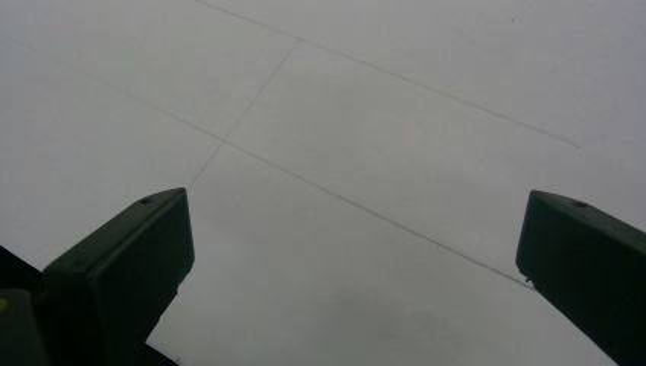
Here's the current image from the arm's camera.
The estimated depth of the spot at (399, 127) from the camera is 8 in.
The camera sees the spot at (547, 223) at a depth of 3 in.
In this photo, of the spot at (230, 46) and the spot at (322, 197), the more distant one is the spot at (230, 46).
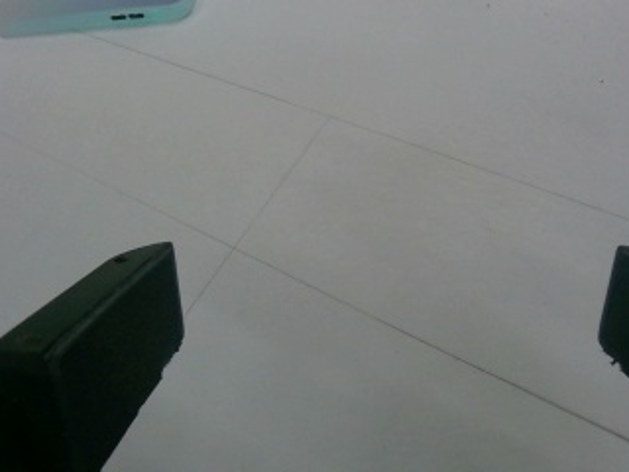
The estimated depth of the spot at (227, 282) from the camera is 8 in.
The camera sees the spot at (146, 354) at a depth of 3 in.
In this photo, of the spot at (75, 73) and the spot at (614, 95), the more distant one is the spot at (75, 73).
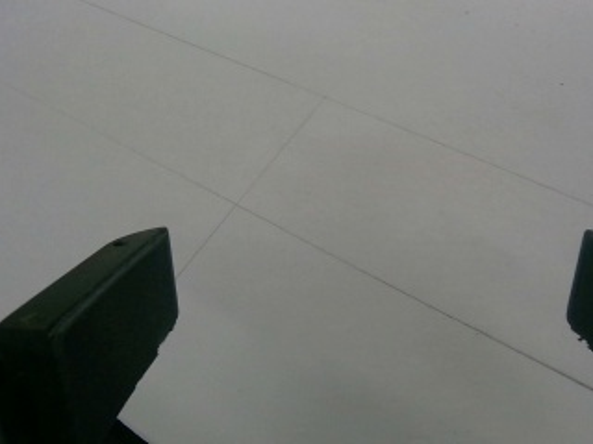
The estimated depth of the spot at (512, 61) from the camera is 10 in.
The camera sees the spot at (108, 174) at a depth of 10 in.
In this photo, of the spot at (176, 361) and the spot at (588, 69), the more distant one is the spot at (588, 69).
